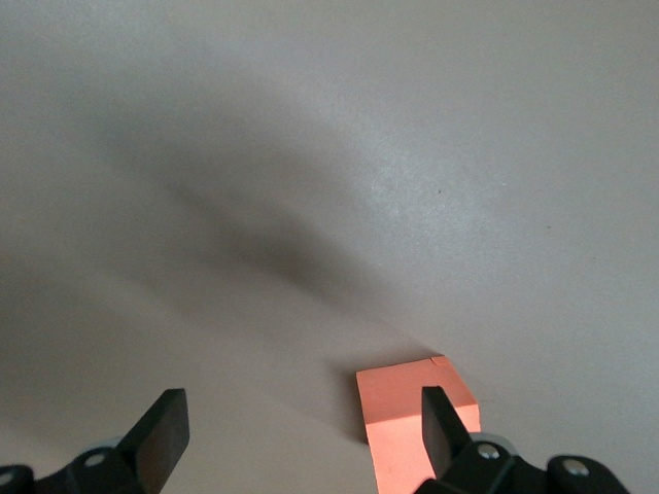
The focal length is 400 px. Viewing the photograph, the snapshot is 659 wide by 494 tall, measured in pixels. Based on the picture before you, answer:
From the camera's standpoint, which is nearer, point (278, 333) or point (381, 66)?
point (381, 66)

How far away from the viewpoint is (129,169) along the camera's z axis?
242 mm

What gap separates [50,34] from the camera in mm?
227

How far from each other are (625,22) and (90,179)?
33.2cm

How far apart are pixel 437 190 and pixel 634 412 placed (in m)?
0.214

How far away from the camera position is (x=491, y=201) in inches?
9.79

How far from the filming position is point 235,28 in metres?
0.228

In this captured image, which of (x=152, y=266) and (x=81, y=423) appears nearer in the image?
(x=152, y=266)

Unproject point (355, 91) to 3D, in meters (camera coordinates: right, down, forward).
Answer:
(0.014, -0.093, 0.235)

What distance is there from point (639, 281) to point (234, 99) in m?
0.284

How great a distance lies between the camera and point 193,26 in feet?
0.746

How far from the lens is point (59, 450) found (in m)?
0.279

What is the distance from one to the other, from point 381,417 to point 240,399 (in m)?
0.107

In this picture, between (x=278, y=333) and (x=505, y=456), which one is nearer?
(x=505, y=456)

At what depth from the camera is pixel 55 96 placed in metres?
0.233

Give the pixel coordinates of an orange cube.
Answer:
(416,422)

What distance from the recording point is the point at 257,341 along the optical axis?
0.265m

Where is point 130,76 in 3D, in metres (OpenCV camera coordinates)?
(-0.118, -0.101, 0.232)
